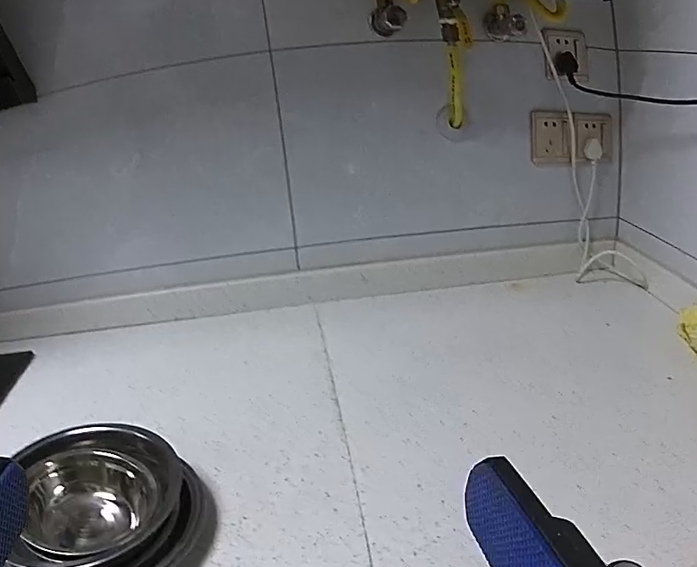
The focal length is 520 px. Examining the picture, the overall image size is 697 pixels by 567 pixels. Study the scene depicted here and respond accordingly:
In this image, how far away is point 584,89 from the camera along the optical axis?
0.72 metres

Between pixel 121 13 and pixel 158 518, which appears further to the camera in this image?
pixel 121 13

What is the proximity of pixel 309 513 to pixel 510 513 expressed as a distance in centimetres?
34.9

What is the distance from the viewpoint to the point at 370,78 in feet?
2.33

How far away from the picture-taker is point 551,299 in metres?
0.77

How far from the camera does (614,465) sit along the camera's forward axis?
1.405ft

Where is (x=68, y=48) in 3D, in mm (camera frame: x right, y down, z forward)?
(-381, -347, 612)

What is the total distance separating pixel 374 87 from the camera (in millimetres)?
717

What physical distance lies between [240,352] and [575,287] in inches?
21.43

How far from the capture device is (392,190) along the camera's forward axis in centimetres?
77.7

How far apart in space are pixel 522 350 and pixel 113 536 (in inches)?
20.07

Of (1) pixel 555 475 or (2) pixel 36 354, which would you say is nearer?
(1) pixel 555 475

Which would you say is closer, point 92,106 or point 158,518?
point 158,518

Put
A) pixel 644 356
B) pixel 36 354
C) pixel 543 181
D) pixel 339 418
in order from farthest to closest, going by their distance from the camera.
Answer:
pixel 543 181 → pixel 36 354 → pixel 644 356 → pixel 339 418

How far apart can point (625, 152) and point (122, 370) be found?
881 millimetres

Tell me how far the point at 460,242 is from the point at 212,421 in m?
0.49

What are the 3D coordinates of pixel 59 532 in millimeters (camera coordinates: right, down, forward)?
(-234, 211, 351)

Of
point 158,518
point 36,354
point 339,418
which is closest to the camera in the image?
point 158,518

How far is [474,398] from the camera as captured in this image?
0.55m

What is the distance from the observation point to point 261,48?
669mm

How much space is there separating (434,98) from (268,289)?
0.38m

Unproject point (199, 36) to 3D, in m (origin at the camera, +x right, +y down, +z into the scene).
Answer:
(-0.191, -0.346, 0.646)

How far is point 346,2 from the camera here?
26.17 inches
